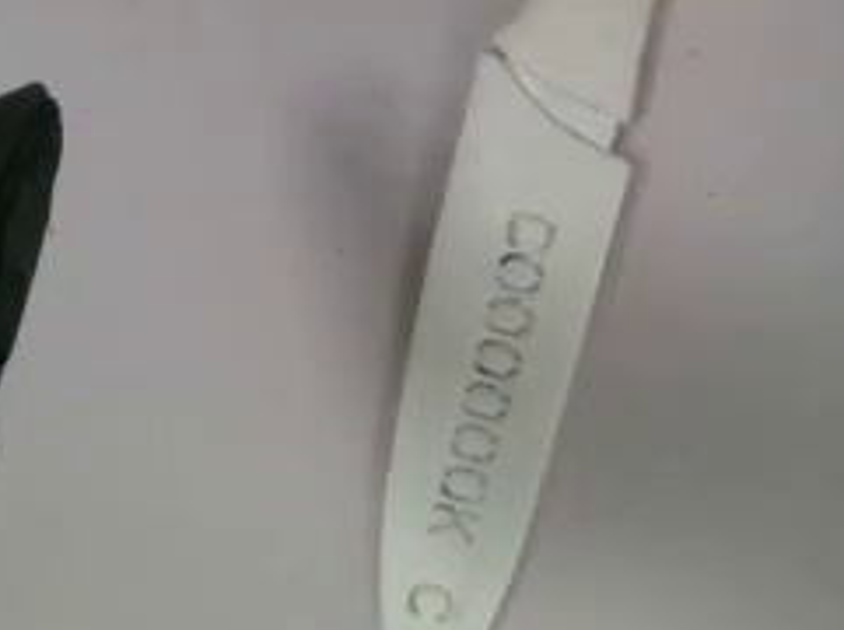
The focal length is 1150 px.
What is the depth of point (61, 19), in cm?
18.2
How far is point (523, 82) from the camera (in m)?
0.17
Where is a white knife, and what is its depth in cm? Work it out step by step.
Location: (541, 173)
Endpoints: (471, 105), (613, 140)
Size in the image = sqrt((613 - 471)**2 + (140 - 105)**2) = 146 px
True size ~ 2.2 cm
Depth = focal length * true size / size in the image = 1150 * 2.2 / 146 = 17.3 cm
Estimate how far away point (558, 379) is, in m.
0.18
